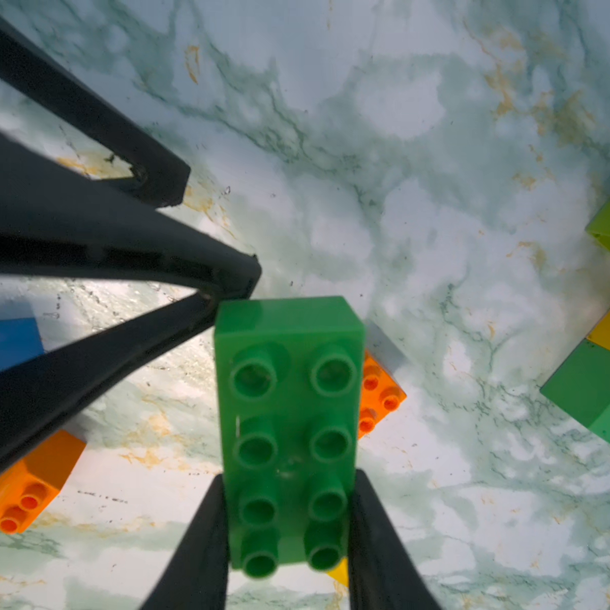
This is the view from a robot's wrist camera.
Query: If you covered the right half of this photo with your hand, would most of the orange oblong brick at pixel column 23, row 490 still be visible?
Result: Yes.
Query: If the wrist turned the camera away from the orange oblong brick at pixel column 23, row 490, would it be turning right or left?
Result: Right.
